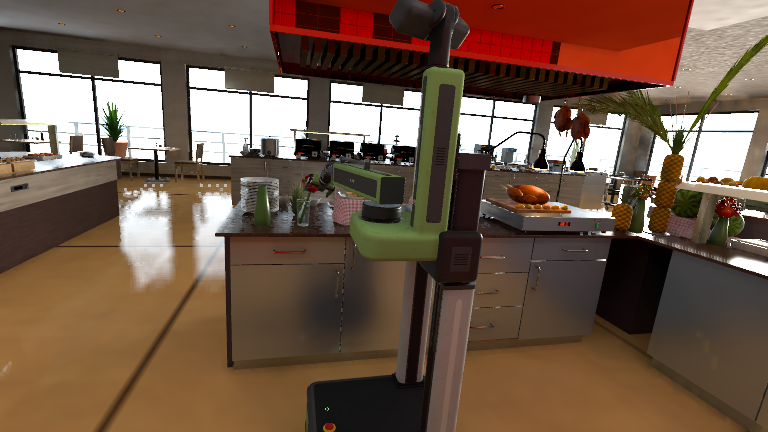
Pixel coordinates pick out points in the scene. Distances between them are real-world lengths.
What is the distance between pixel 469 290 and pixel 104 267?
11.850ft

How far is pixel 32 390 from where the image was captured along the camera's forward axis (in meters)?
1.822

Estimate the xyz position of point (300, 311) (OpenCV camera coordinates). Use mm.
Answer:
(-469, 536, 2028)

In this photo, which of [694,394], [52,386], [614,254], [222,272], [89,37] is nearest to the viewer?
[52,386]

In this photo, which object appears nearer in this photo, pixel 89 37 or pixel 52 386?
pixel 52 386

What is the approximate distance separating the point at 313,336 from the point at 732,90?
10990mm

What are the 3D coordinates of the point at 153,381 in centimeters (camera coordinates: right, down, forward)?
(-124.3, 89.2, 194.7)

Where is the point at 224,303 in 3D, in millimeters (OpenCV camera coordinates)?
(-1260, 691, 2854)

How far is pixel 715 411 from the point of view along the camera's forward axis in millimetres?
2042

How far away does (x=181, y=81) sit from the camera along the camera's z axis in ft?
28.194

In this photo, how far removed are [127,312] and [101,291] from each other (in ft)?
1.661

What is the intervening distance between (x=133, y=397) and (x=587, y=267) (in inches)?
109.04

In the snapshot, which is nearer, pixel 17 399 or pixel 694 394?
pixel 17 399

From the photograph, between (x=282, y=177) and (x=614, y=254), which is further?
(x=282, y=177)

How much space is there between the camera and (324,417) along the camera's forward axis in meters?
1.438

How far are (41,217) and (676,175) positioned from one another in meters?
5.454

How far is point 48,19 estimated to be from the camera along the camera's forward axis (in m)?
6.476

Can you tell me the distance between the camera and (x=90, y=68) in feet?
26.607

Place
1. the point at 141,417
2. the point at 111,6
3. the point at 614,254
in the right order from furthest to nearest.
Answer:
the point at 111,6, the point at 614,254, the point at 141,417

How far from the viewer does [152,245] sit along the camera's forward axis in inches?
159.09

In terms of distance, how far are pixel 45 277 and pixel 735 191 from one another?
5.022 meters

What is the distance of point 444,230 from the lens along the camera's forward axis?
1133 millimetres

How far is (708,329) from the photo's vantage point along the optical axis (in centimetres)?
204.3
